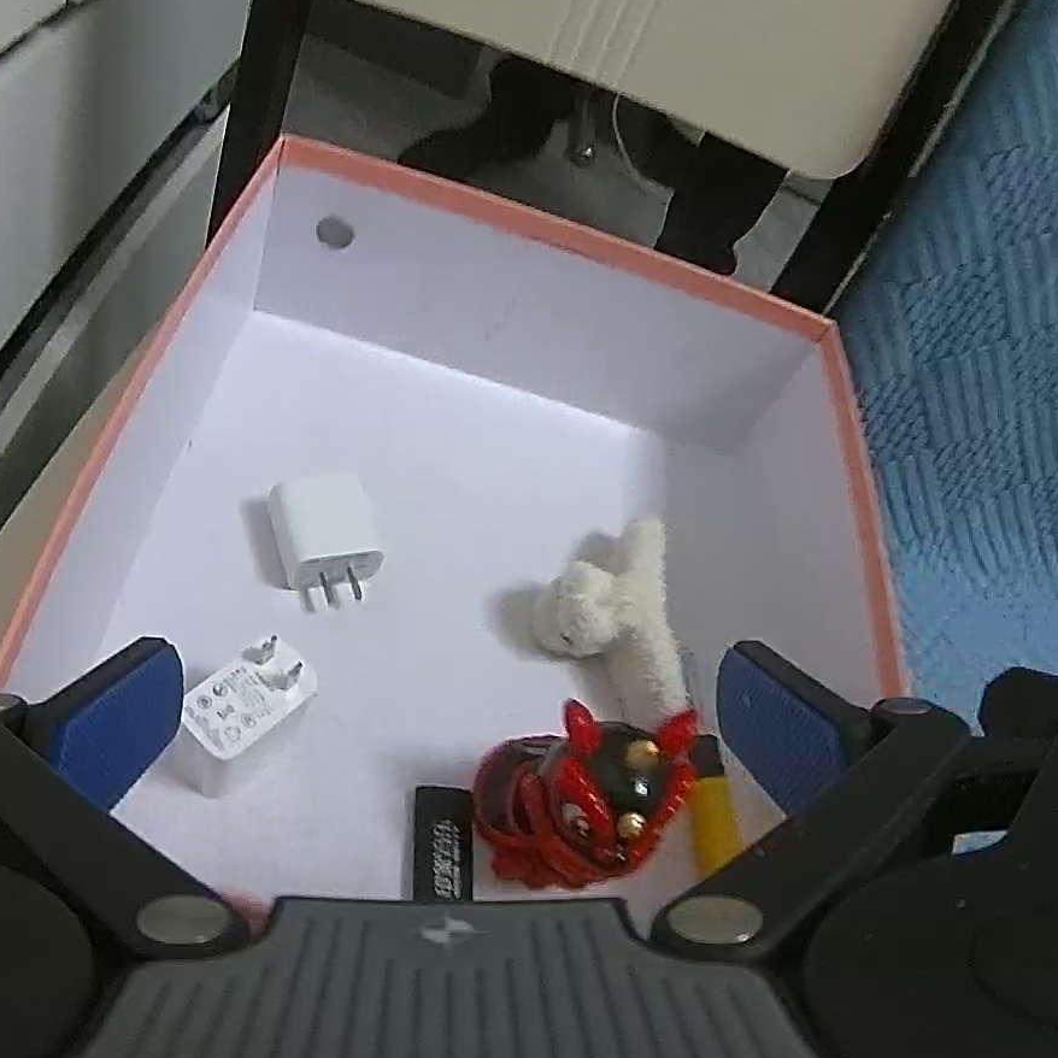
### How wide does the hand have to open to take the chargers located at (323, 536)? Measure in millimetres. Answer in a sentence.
The span of the chargers located at (323, 536) from edge to edge is 46 millimetres.

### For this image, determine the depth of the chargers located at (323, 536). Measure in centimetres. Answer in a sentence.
Looking through the camera, the chargers located at (323, 536) is about 40.7 centimetres away.

